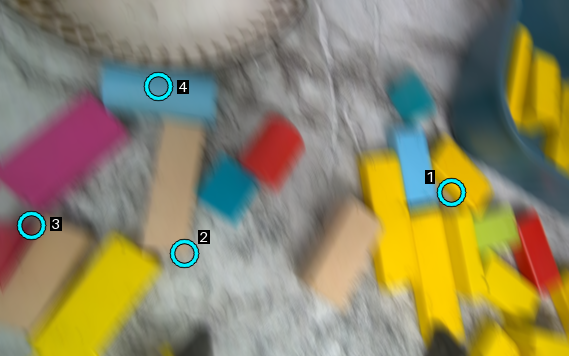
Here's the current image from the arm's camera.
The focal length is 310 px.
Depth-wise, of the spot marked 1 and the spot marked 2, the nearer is the spot marked 2.
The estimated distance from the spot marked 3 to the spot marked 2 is 81 mm.
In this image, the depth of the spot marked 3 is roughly 186 mm.
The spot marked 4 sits 182 mm from the camera.
